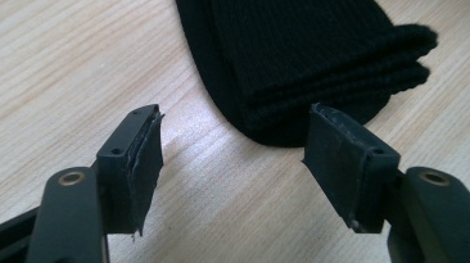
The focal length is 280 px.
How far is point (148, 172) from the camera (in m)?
0.076
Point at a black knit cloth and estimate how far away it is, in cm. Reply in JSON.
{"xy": [297, 42], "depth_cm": 12.7}
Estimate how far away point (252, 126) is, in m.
0.109
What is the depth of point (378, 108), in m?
0.114
